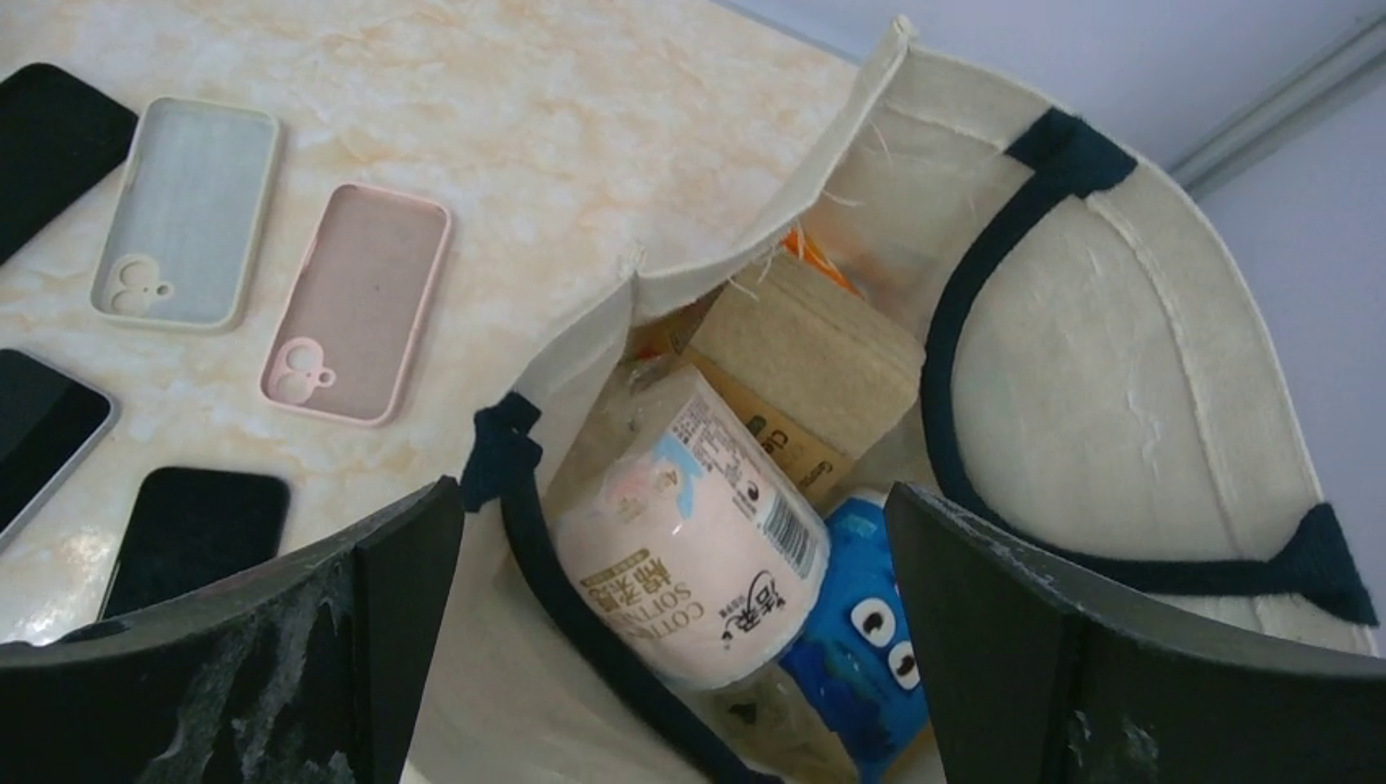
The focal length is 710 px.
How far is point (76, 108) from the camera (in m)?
0.423
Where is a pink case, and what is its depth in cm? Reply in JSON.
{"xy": [363, 286], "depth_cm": 43.2}
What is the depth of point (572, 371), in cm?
22.6
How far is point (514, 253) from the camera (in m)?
0.462
